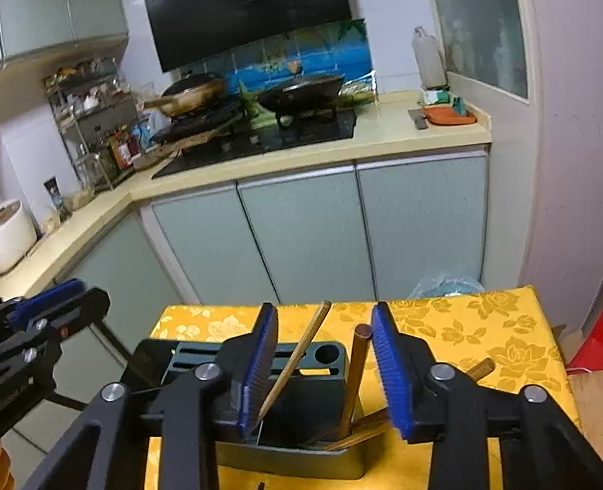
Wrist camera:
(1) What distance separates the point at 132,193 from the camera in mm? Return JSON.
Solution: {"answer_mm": 1033}
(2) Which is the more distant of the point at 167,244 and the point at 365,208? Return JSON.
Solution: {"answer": "point at 167,244"}
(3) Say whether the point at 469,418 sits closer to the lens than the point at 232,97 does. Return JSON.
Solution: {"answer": true}
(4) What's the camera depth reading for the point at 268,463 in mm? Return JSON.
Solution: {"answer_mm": 258}
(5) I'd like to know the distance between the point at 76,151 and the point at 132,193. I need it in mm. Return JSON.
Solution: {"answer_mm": 474}
